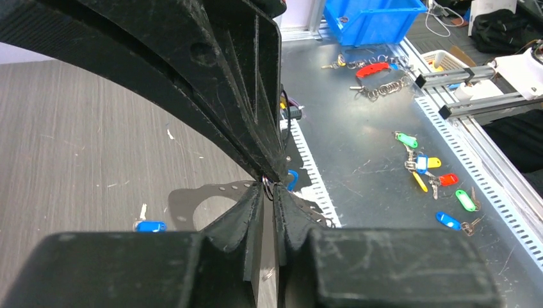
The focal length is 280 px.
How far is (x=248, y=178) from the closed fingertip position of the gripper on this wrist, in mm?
404

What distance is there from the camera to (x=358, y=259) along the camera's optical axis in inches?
1.28

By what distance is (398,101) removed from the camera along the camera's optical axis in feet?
2.340

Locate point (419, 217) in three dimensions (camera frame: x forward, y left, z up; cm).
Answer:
(54.1, -29.1, -12.2)

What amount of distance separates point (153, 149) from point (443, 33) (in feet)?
9.175

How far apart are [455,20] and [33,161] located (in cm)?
328.2

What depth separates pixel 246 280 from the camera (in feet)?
0.216

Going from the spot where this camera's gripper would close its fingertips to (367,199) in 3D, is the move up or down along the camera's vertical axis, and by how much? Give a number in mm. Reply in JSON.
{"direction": "down", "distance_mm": 70}

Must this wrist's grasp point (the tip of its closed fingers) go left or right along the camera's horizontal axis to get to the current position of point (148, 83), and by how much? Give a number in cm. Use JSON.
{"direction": "left", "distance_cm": 4.1}

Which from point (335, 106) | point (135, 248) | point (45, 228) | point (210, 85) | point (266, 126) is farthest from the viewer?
point (335, 106)

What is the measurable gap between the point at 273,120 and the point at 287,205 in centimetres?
5.4

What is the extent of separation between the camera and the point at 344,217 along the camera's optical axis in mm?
525

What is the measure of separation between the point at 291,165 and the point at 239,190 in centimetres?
11.9

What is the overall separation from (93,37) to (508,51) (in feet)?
10.562

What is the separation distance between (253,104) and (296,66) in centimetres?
66.2

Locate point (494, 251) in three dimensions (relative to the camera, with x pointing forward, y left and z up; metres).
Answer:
(0.519, -0.422, -0.182)

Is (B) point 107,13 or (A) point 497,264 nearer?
(B) point 107,13

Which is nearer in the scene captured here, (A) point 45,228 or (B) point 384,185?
(A) point 45,228

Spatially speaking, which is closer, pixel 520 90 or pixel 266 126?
pixel 266 126

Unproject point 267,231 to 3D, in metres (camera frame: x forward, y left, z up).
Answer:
(0.497, 0.007, -0.135)

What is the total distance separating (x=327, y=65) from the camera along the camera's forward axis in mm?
759

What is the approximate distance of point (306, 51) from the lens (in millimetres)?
785

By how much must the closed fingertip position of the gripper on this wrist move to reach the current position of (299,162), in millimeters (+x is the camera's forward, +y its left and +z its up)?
(432, -61, 5)

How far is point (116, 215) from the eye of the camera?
484 millimetres

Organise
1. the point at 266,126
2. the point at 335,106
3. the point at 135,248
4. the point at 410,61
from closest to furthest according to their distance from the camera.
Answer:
the point at 135,248, the point at 266,126, the point at 335,106, the point at 410,61

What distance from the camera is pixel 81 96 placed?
2.026ft

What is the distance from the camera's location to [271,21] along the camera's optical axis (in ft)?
0.430
